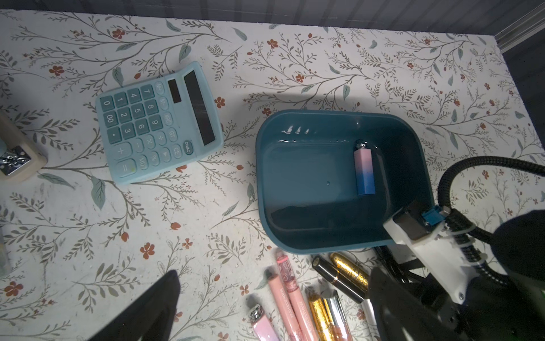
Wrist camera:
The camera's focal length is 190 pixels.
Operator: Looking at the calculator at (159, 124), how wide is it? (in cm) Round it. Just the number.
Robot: 15
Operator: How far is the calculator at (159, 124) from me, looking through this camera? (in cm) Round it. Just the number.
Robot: 25
